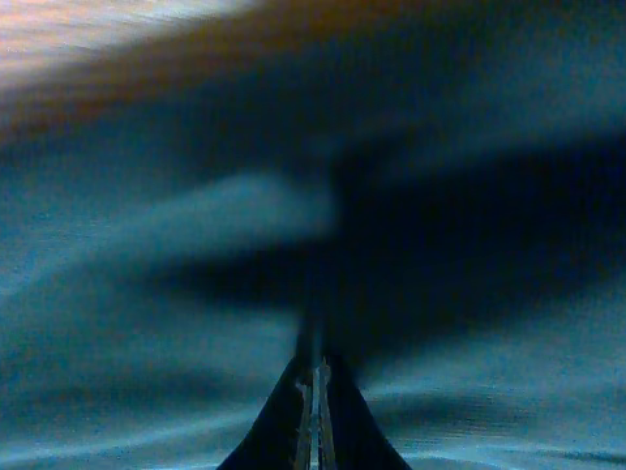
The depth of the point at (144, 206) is eighty-eight millimetres.
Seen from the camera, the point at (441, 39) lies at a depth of sixty-eight millimetres.
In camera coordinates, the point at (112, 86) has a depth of seventy-seven millimetres.
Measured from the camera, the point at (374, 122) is seventy-six millimetres away.
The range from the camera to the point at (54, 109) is eighty millimetres.
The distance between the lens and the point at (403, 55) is seventy millimetres.
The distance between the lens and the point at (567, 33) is sixty-eight millimetres.
